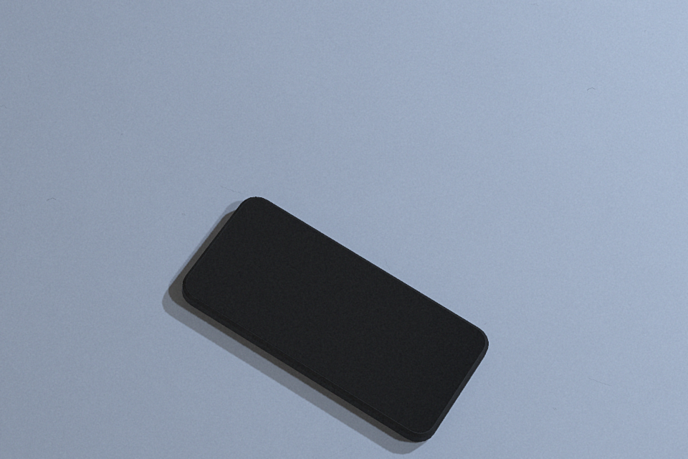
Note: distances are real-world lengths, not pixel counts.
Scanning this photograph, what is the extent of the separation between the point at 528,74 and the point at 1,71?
273 mm

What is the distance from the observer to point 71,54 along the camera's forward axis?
1.042 meters

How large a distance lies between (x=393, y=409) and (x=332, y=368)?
1.38 inches

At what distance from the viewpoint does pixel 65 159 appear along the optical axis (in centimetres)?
101.2

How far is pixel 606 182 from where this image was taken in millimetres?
1048

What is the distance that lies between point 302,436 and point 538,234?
0.166 meters

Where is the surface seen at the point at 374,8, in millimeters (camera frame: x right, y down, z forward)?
(16, -117, 1081)

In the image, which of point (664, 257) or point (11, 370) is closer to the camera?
point (11, 370)

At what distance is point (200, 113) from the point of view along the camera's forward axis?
40.75 inches

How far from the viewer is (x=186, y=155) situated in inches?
40.23

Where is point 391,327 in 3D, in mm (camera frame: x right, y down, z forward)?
(23, 47, 981)

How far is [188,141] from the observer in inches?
40.40

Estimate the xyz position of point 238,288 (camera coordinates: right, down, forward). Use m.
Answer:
(-0.051, 0.028, 0.980)

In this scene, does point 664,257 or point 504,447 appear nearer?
point 504,447

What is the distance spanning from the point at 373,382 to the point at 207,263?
3.90 inches

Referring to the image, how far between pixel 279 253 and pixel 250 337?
0.155 ft

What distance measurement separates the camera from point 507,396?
981 mm

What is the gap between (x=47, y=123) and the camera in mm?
1020

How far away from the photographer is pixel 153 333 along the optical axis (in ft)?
3.188

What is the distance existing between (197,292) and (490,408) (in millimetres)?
151
